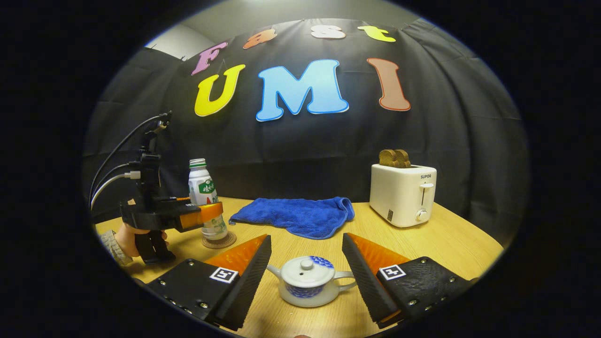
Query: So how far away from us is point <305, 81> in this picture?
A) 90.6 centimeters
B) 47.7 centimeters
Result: B
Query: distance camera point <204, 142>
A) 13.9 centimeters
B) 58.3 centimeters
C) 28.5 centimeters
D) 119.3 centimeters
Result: B
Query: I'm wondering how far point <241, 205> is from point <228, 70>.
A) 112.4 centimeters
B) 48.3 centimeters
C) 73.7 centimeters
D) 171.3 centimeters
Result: C
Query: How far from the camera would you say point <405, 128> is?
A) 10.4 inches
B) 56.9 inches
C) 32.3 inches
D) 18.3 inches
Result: D
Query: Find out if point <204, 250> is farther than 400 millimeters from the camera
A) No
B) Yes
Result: A
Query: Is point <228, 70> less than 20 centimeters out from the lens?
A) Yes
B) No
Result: B
